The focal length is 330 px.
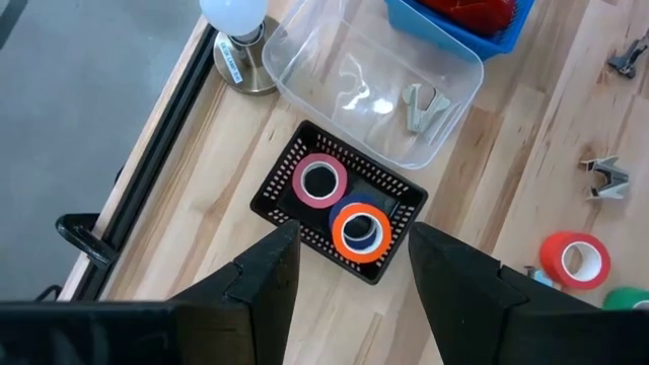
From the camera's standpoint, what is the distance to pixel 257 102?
41.0 cm

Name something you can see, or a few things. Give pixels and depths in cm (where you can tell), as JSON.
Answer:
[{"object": "clear plastic tub", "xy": [377, 86]}, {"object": "pink tape roll", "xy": [320, 180], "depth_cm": 37.8}, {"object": "black basket", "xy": [280, 191], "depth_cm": 37.7}]

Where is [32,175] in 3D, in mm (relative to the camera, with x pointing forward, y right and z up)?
(1260, -1140, 39)

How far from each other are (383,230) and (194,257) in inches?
8.91

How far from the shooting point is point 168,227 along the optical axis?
1.294ft

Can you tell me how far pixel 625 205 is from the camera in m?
0.389

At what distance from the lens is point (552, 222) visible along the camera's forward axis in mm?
389

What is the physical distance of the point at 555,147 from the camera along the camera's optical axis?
0.398 meters

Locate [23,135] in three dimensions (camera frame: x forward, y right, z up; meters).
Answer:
(1.276, -1.190, 0.199)

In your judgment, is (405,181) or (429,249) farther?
(405,181)

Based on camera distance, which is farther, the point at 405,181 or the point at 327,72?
the point at 327,72

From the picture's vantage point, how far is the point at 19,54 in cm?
131.1

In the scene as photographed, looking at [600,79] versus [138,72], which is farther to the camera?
[138,72]

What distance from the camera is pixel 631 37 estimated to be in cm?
41.2

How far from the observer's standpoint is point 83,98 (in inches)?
50.73

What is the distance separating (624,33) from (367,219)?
1.336ft

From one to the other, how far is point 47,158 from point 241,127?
1.308 meters

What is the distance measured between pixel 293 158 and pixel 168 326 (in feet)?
1.099
